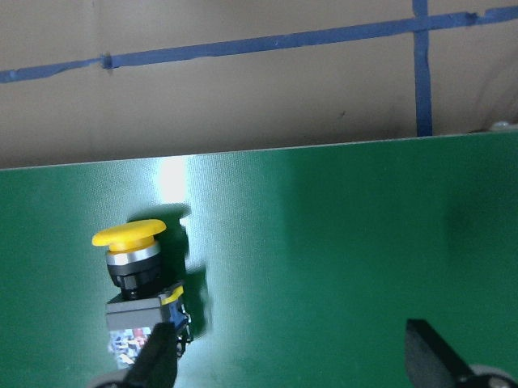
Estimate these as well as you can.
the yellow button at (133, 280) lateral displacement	left by 0.08 m
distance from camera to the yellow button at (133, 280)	0.21 m
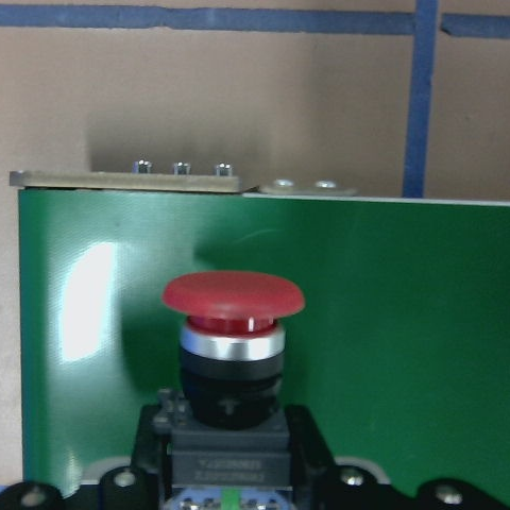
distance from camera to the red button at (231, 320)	0.13 m
